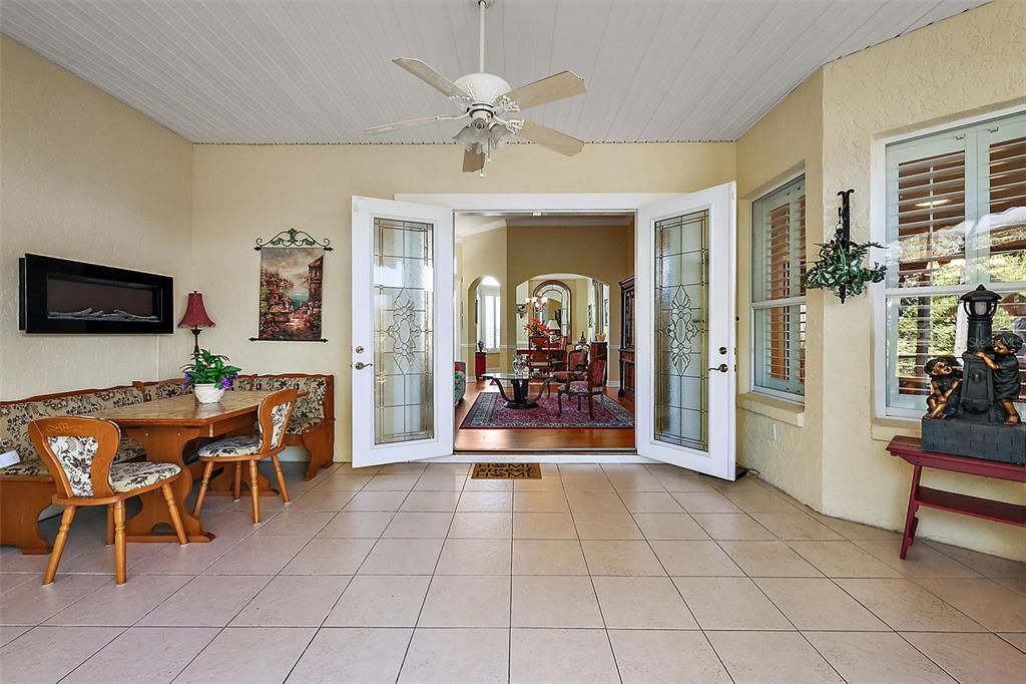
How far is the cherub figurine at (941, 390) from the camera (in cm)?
268.8
